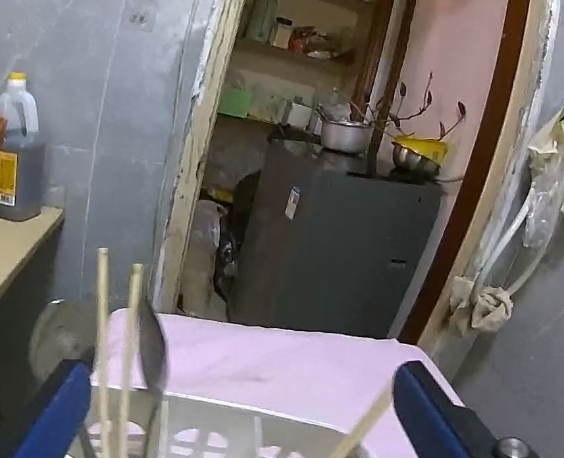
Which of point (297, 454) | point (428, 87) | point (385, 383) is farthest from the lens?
point (428, 87)

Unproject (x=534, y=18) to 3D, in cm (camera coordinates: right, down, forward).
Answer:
(64.1, -52.9, 76.8)

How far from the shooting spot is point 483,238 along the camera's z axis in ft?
3.00

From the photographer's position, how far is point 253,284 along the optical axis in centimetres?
152.5

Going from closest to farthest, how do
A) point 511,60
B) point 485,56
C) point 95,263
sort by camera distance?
point 95,263 < point 511,60 < point 485,56

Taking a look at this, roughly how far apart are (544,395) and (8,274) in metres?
1.07

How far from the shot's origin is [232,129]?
195.7cm

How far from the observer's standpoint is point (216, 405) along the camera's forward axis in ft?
0.72

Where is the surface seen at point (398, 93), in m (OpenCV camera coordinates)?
(0.554, -0.639, 1.781)

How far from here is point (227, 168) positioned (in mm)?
1990

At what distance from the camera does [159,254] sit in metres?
0.78

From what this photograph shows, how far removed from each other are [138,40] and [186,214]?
34.3 centimetres

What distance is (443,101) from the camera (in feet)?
4.65

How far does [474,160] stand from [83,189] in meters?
0.92

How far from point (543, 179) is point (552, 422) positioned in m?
0.54

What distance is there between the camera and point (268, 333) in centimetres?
50.8

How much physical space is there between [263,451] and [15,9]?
2.565 ft

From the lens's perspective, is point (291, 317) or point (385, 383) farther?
point (291, 317)

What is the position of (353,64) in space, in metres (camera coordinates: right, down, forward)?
(0.388, -0.868, 2.005)

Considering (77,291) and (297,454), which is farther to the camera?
(77,291)

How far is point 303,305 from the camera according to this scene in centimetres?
130.8

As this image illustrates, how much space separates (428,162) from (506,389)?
78.9cm

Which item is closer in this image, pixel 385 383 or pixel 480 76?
pixel 385 383
